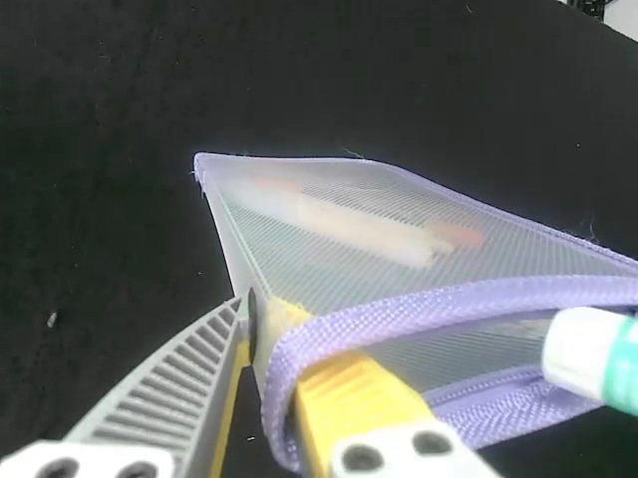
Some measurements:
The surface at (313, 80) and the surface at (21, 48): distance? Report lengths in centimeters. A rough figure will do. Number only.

18

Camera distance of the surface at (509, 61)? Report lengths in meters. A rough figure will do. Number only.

0.34

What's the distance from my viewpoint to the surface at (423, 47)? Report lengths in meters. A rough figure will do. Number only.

0.33

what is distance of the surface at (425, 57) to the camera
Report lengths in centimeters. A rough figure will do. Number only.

33

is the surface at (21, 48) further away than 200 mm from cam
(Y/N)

Y

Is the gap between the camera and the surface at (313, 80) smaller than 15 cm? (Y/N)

N

